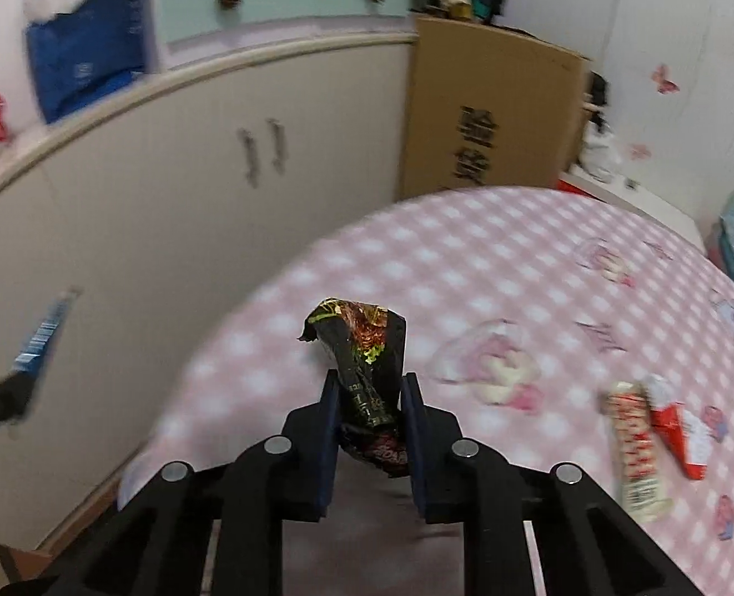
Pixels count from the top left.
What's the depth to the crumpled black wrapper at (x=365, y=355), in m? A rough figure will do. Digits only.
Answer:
0.12
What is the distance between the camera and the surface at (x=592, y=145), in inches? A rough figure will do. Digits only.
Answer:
38
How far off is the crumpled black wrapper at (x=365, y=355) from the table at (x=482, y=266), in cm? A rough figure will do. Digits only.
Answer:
12
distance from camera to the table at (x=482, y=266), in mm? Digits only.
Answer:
204
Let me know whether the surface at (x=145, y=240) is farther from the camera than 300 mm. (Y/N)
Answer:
Y
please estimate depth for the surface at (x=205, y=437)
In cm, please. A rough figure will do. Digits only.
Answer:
13
